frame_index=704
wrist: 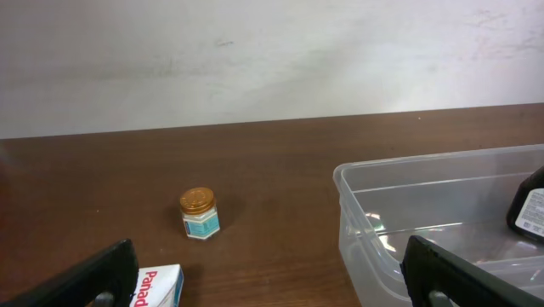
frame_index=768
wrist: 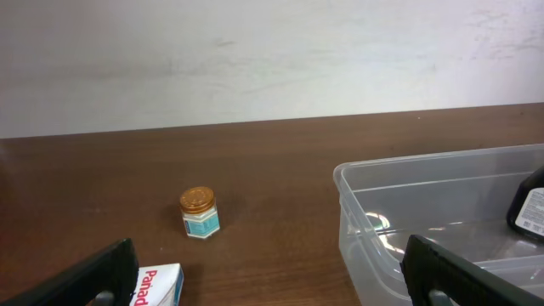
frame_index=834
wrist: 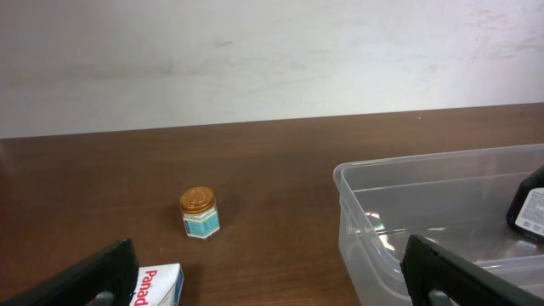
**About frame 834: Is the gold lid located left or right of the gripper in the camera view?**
left

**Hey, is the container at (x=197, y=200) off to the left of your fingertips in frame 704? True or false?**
true

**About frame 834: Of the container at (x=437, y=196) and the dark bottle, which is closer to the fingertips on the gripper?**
the container

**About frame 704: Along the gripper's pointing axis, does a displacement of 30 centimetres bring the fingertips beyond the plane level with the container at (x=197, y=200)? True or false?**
true

